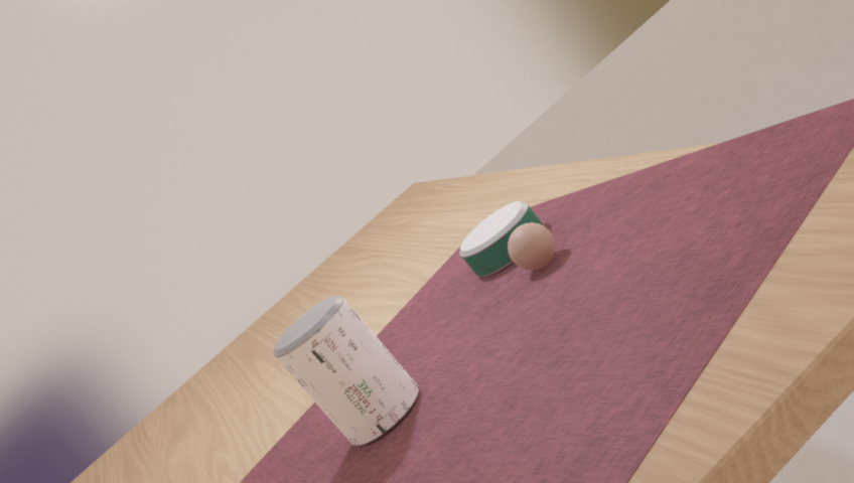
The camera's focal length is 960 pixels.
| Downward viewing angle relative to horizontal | 12° |
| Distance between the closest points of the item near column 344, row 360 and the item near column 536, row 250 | 5.5 inches |
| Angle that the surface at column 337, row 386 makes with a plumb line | 0° |
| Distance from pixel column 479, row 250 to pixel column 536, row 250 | 3.8 inches |
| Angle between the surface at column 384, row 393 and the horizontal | 90° |
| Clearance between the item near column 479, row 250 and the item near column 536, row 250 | 1.5 inches |
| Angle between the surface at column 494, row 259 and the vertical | 0° |
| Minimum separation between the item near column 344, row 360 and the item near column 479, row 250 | 6.3 inches |
